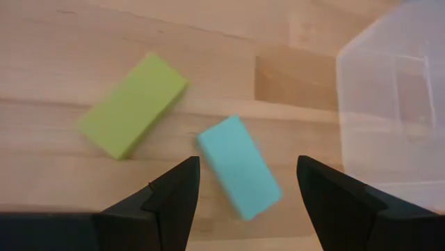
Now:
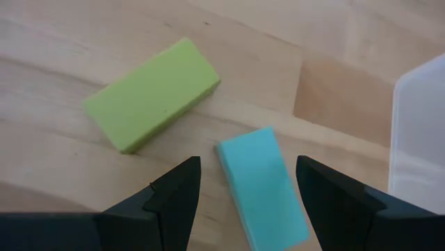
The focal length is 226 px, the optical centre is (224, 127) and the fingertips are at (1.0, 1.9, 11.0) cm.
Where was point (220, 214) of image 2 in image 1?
[210, 193]
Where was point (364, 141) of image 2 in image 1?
[317, 110]
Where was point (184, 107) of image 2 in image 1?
[161, 111]
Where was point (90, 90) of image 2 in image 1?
[80, 112]
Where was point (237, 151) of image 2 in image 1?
[214, 140]
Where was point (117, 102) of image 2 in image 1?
[106, 118]
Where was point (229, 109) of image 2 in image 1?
[199, 104]
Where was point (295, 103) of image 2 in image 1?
[255, 89]
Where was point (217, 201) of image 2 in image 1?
[205, 183]
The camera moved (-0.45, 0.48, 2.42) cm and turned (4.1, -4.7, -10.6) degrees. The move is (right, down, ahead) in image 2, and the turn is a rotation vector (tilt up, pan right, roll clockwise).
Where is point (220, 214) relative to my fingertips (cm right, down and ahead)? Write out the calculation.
Match in image 1: (210, 193)
Lens distortion: small
Corrected for the turn = (210, 193) rotated by (-4.1, 4.7, 10.6) degrees = (215, 208)
Parallax in y = 208 - 214 = -6 px, too small to triangulate
Estimated depth ≈ 12.4 cm
Right of the camera = (x - centre x) × depth / focal length = (220 - 224) × 12.4 / 226 = -0.2 cm
Down from the camera = (y - centre y) × depth / focal length = (214 - 127) × 12.4 / 226 = 4.8 cm
From the fingertips = (right, down, depth) - fingertips = (-0.2, 4.8, 12.4) - (1.0, 1.9, 11.0) = (-1.2, 2.9, 1.4) cm
Would closing now pinch that exact spot? no
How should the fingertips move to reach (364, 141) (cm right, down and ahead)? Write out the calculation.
Match in image 1: (317, 110)
Lens distortion: small
Corrected for the turn = (317, 110) rotated by (-4.1, 4.7, 10.6) degrees = (339, 146)
Parallax in x = 339 - 364 = -25 px
Pixels from centre = 339 - 224 = 115 px
Depth = (focal length × move right - pixels from centre × move ahead) / parallax = (226 × (-0.45) - 115 × 2.42) / (-25) = (-101.7 - 278.3) / (-25) = -380 / (-25) = 15.2 cm
Right of the camera = (x - centre x) × depth / focal length = (364 - 224) × 15.2 / 226 = 9.4 cm
Down from the camera = (y - centre y) × depth / focal length = (141 - 127) × 15.2 / 226 = 0.9 cm
From the fingertips = (right, down, depth) - fingertips = (9.4, 0.9, 15.2) - (1.0, 1.9, 11.0) = (8.4, -1.0, 4.2) cm
Would closing now pinch that exact spot? no
